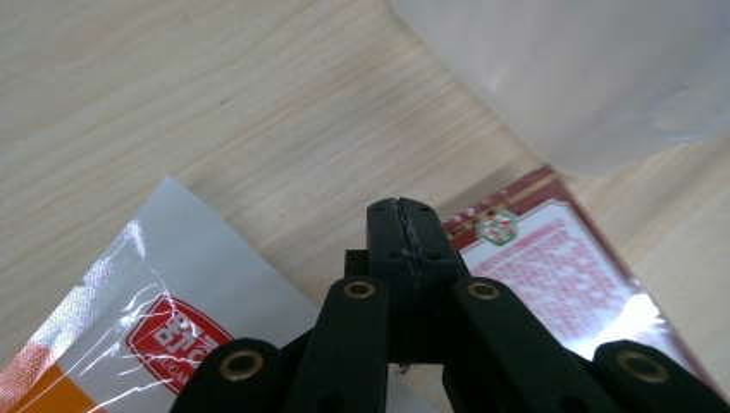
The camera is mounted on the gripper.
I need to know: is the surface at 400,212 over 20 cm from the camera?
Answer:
No.
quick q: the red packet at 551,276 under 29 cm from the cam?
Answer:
Yes.
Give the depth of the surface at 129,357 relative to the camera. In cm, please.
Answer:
Depth: 11.1 cm.
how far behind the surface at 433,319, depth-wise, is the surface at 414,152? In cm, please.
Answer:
About 7.8 cm further away.
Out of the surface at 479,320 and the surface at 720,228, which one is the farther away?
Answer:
The more distant is the surface at 720,228.
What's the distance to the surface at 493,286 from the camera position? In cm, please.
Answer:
It's about 7.5 cm away.
